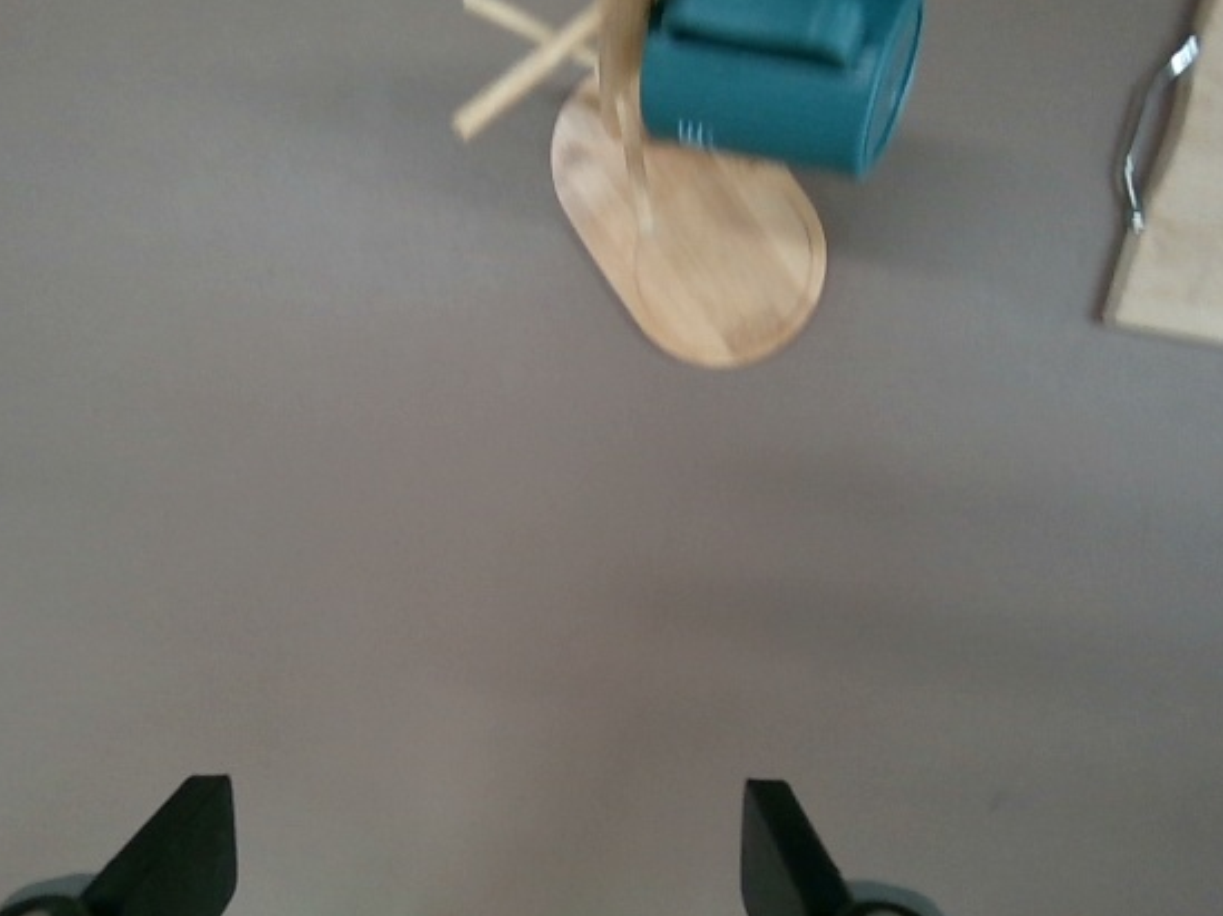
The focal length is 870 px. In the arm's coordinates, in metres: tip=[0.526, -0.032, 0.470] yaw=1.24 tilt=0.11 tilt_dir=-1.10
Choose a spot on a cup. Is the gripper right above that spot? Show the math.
Cup: pixel (780, 65)
Going straight down, the gripper lands at: (577, 481)
Error right in the picture ≈ 0.095 m
Error up in the picture ≈ 0.206 m
Picture right, in the arm's axes = (cos(yaw), sin(yaw)) = (cos(1.24), sin(1.24)) = (0.325, 0.946)
Picture up, in the arm's axes = (-sin(yaw), cos(yaw)) = (-0.946, 0.325)
Move = error right · picture right + error up · picture up = 0.095 · (0.325, 0.946) + 0.206 · (-0.946, 0.325) = (-0.164, 0.157) m
Target = tip + move = (0.526, -0.032) + (-0.164, 0.157) = (0.362, 0.125) m
Distance to move = √((-0.164)² + 0.157²) = 0.227 m
Lined up (within 0.02 m)? 0.227 ≥ 0.02, so no
